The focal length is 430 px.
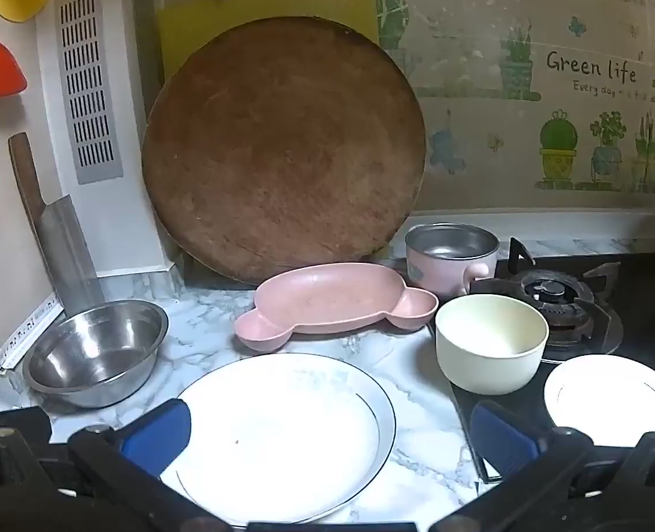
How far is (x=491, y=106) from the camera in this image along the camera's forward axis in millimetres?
659

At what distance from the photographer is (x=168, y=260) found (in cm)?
62.6

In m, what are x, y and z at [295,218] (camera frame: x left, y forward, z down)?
(0.045, 0.599, -0.066)

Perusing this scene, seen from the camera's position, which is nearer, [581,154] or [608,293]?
[608,293]

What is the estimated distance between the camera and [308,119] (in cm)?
53.8

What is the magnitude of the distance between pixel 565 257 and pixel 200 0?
28.31 inches

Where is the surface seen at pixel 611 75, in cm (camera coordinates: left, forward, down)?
(-51.6, 61.7, -36.5)

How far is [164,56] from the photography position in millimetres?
584

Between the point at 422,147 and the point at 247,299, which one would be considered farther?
the point at 247,299

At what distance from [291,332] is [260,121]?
0.882ft

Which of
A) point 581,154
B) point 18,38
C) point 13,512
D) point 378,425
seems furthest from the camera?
point 581,154

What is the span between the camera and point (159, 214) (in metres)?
0.57

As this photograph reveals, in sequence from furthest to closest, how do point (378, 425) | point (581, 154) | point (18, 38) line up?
point (581, 154) → point (18, 38) → point (378, 425)

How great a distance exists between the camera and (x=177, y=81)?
0.49m

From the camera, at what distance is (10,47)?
0.41 metres

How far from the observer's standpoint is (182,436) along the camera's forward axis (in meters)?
0.12

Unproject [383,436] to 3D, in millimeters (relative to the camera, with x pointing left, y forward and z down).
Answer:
(-47, 341, 142)

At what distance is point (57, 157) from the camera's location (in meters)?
0.54

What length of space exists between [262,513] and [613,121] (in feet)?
2.74

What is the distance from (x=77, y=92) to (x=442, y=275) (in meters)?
0.56

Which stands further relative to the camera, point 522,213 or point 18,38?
point 522,213

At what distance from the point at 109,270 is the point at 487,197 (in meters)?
0.65

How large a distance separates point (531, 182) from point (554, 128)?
4.38 inches
